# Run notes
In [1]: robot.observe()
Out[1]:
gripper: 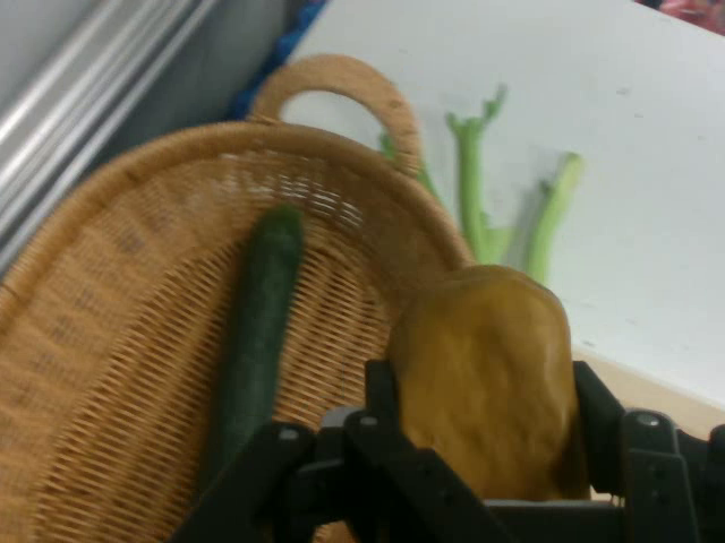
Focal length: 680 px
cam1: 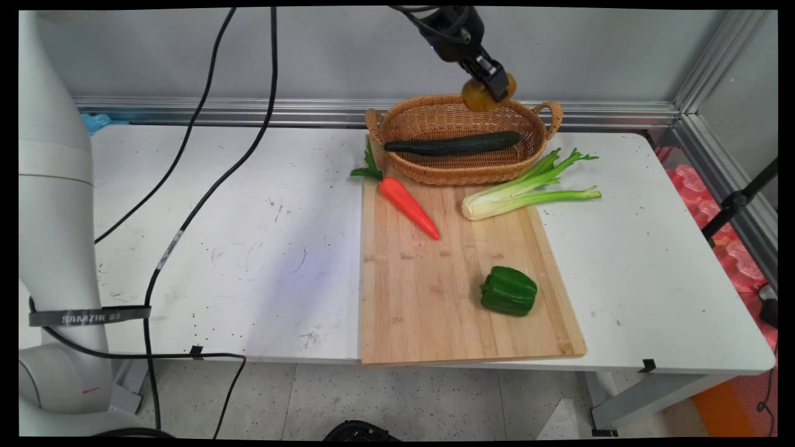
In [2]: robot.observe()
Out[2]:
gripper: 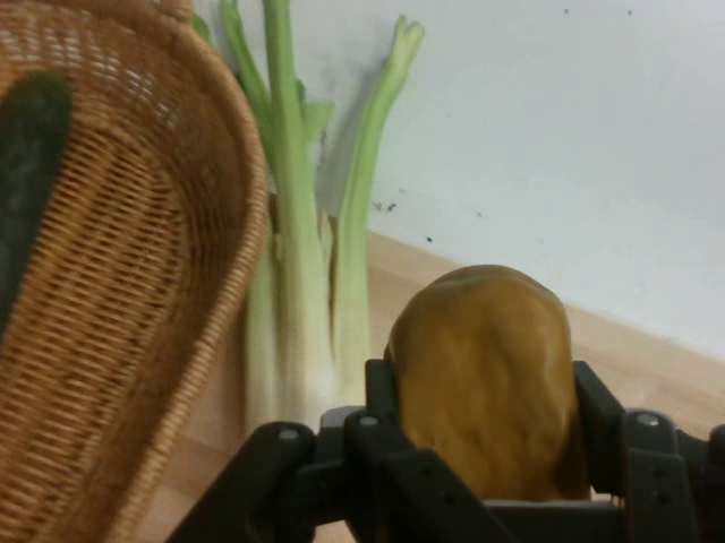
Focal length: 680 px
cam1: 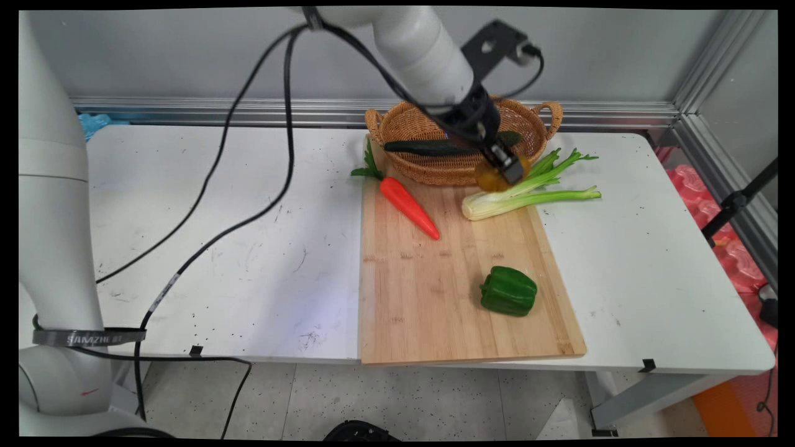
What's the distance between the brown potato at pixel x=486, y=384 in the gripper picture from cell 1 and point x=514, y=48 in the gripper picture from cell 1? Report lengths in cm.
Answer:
approx 45.7 cm
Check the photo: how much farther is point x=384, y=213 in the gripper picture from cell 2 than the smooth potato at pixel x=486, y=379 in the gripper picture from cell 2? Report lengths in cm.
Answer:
24.3 cm, approximately.
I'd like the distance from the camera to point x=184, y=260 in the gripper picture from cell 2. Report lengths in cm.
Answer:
It's about 36.1 cm away.
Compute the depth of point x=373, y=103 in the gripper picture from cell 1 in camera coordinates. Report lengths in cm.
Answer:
The camera is 39.8 cm from point x=373, y=103 in the gripper picture from cell 1.
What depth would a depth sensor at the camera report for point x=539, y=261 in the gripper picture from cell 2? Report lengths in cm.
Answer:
I'd estimate 39.2 cm.
